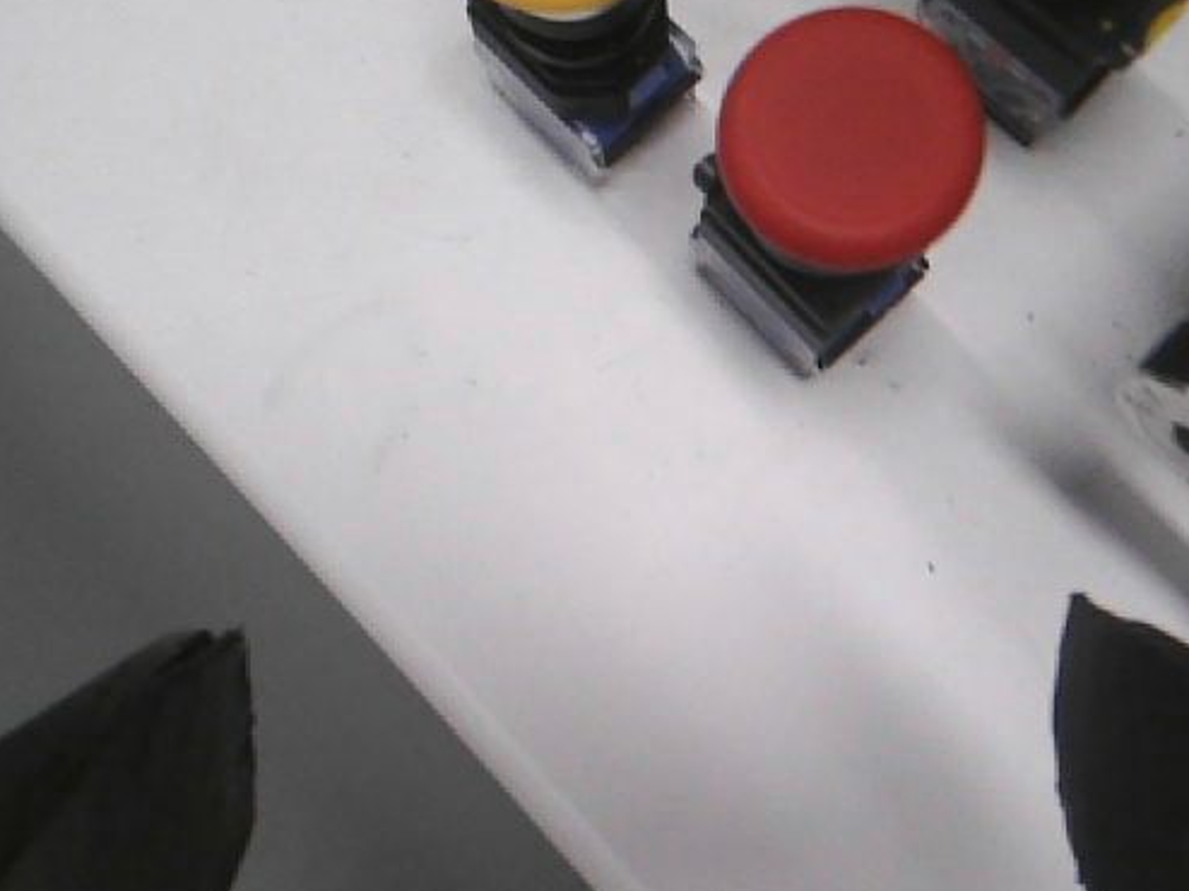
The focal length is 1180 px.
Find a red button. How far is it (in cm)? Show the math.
Position in the image: (850, 116)
Edge pixels: (718, 139), (983, 139)
Apparent size = 983 - 718 = 265 px
Physical size ≈ 3.8 cm
Depth = focal length × physical size / apparent size = 1180 × 3.8 / 265 = 16.9 cm
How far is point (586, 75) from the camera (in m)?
0.211
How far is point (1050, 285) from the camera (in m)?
0.239
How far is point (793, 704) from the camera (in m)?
0.226
